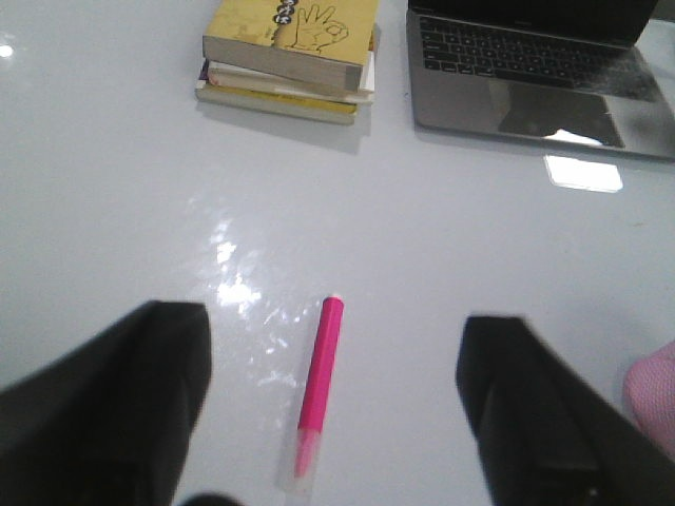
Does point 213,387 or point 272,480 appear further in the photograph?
point 213,387

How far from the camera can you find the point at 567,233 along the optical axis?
1.532 feet

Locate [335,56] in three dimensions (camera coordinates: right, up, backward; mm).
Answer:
(-2, 153, -458)

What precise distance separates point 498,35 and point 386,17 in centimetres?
13.7

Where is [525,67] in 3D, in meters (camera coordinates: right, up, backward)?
(0.215, 0.185, -0.597)

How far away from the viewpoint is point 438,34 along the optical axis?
611 mm

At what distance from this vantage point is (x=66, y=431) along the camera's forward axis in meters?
0.07

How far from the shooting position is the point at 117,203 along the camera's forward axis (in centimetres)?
41.2

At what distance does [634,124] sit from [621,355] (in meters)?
0.28

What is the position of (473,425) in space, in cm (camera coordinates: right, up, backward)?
(2.7, -3.9, -10.3)

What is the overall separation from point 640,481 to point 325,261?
34.7cm

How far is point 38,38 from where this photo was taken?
1.687 feet

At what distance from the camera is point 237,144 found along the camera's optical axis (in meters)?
0.47

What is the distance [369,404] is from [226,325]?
11.3cm

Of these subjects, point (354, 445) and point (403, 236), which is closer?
point (354, 445)

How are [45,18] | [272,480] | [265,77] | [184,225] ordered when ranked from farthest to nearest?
[45,18]
[265,77]
[184,225]
[272,480]

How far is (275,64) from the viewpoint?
468 millimetres

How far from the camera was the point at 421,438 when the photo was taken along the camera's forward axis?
0.34 metres

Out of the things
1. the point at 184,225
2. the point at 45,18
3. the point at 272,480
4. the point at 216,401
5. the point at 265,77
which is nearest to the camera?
the point at 272,480

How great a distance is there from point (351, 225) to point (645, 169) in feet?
1.07

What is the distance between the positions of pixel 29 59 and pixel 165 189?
0.21 meters

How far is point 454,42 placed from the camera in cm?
60.6

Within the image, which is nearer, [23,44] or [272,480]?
[272,480]
